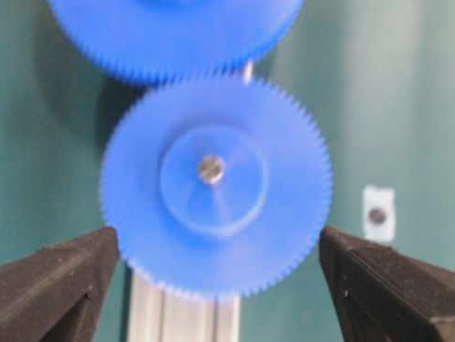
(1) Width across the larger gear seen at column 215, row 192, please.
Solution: approx. 0.122 m
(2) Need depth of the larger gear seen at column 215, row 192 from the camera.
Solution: approx. 0.302 m
